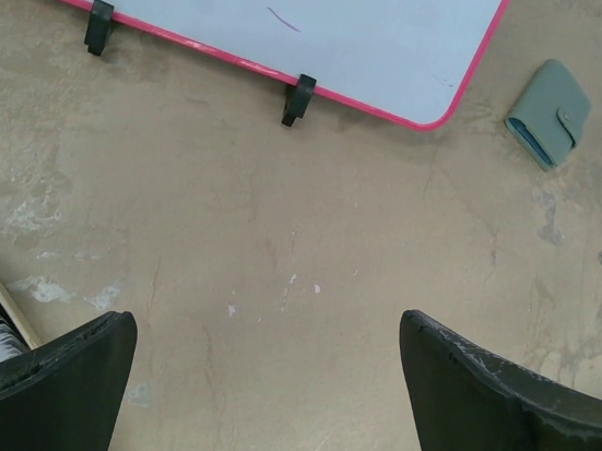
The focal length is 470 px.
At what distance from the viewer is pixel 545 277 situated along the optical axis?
1.531ft

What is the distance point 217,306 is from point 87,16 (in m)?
0.234

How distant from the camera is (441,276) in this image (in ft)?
1.372

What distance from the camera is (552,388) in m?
0.087

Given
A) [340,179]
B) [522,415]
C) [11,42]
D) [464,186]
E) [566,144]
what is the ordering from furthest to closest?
[566,144] → [464,186] → [340,179] → [11,42] → [522,415]

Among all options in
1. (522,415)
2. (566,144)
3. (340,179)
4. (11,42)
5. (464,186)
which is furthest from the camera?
(566,144)

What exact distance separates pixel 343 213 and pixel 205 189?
0.116 m

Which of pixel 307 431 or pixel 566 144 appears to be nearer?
pixel 307 431

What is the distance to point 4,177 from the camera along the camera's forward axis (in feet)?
0.989

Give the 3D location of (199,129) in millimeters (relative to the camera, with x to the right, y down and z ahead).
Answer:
(-78, -73, 361)

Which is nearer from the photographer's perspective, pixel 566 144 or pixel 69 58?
pixel 69 58

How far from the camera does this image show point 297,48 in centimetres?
35.0

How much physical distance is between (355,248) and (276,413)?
14.4 centimetres

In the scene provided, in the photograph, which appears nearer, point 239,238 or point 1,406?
point 1,406

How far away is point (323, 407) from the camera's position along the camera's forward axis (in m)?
0.351

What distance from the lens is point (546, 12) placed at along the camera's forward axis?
1.830 ft

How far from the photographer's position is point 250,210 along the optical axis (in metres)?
0.363

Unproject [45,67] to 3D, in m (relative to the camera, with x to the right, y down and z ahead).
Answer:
(-0.179, -0.111, 0.327)

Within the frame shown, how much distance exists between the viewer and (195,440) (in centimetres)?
31.2

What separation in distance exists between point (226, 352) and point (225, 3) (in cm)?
24.6

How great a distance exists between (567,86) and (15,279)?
0.552m

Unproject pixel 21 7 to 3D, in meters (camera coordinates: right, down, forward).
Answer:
(-0.197, -0.154, 0.329)

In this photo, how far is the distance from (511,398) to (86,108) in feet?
1.096
